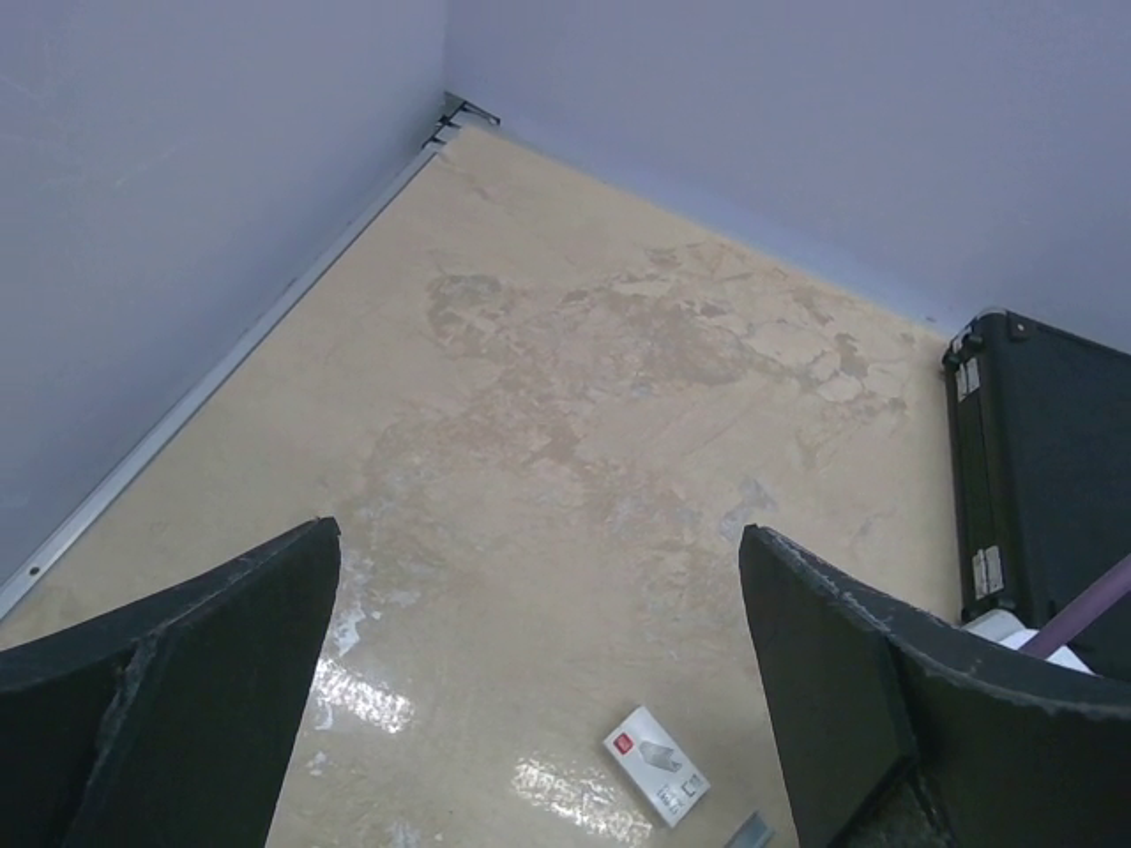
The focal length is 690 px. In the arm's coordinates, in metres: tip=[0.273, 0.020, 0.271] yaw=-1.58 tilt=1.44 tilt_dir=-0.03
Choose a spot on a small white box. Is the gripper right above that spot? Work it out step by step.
Small white box: pixel (642, 746)
Going straight down, the gripper lands at: (461, 748)
Error right in the image ≈ 0.093 m
Error up in the image ≈ 0.002 m
Image right, in the arm's axes = (cos(yaw), sin(yaw)) = (cos(-1.58), sin(-1.58)) = (-0.009, -1.000)
Image up, in the arm's axes = (-sin(yaw), cos(yaw)) = (1.000, -0.009)
Move = error right * image right + error up * image up = 0.093 * (-0.009, -1.000) + 0.002 * (1.000, -0.009) = (0.001, -0.093) m
New position = tip + move = (0.273, 0.020) + (0.001, -0.093) = (0.274, -0.073) m
Length of the move = sqrt(0.001^2 + (-0.093)^2) = 0.093 m
Lined up (within 0.02 m)? 0.093 >= 0.02, so no
